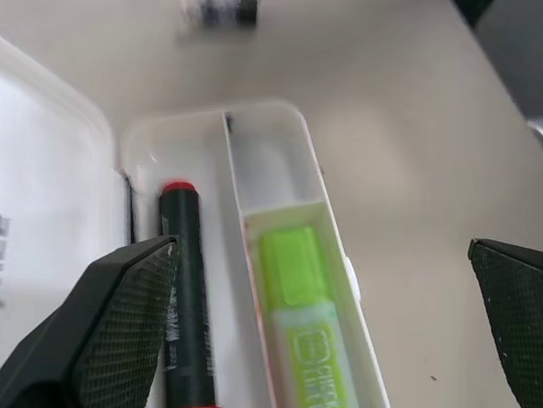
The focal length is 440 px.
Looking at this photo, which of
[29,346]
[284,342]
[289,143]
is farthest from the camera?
[289,143]

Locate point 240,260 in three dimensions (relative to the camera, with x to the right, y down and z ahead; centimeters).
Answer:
(-1.3, 2.4, 18.7)

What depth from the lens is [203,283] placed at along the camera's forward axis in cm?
17.1

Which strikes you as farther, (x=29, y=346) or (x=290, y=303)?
(x=290, y=303)

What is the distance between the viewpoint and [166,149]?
0.708 ft

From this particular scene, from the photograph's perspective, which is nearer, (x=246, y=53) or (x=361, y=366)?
(x=361, y=366)

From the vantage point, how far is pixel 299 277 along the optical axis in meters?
0.167

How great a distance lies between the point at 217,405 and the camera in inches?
5.93

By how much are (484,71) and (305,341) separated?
0.617 ft

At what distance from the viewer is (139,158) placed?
21.4 cm

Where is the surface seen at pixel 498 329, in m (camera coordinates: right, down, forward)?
(0.048, 0.026, 0.087)

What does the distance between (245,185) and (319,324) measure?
0.252ft

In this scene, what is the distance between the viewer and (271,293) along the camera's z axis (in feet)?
0.544

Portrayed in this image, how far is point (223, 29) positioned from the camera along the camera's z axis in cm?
26.4

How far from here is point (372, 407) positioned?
150mm

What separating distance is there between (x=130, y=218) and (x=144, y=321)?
121 mm

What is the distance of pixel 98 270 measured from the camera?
0.076 metres

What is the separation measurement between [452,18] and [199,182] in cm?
19.2

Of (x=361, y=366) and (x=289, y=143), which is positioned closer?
(x=361, y=366)

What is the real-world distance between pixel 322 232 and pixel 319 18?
15.4cm

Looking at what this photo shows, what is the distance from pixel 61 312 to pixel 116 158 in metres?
0.158

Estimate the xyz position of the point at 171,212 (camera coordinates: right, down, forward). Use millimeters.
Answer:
(-41, 4, 182)

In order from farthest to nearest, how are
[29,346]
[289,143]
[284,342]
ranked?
1. [289,143]
2. [284,342]
3. [29,346]
